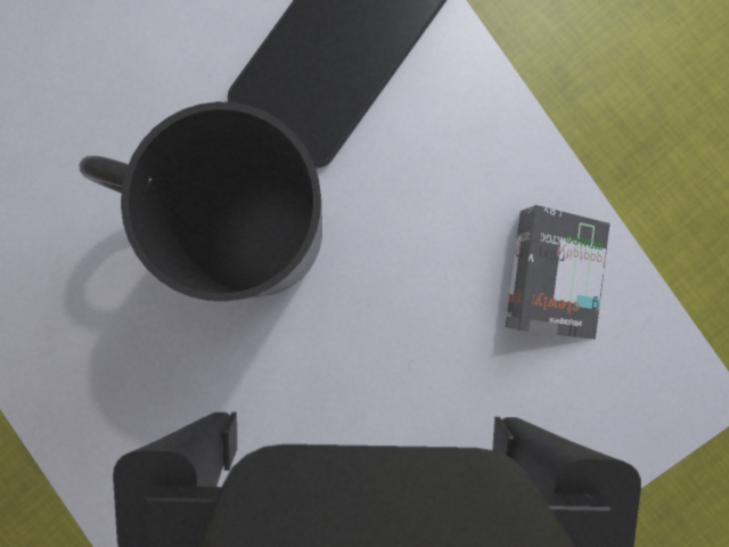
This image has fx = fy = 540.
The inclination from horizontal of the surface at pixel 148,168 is 90 deg.
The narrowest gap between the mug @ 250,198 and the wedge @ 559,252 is 112 mm.
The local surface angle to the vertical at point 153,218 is 0 deg.
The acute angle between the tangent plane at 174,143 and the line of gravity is 0 deg.
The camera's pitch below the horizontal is 86 deg.
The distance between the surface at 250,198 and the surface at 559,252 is 176 mm.
